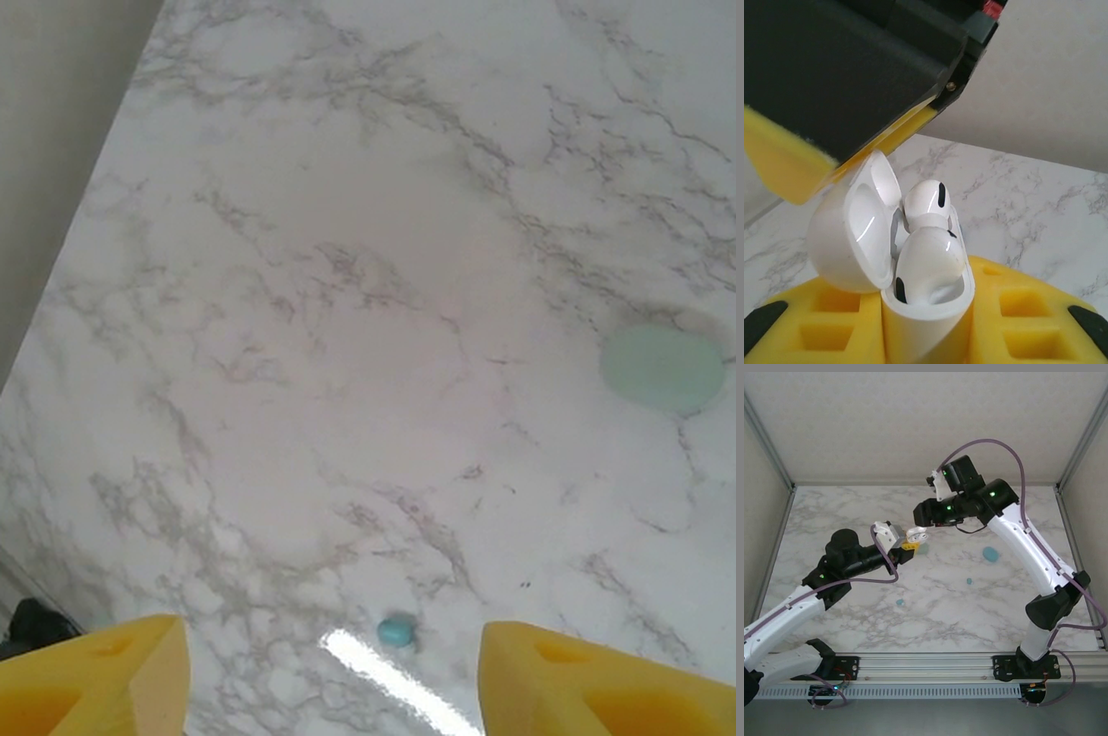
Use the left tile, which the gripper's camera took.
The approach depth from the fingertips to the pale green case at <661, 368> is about 25.3 cm.
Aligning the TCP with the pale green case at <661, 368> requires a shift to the right.
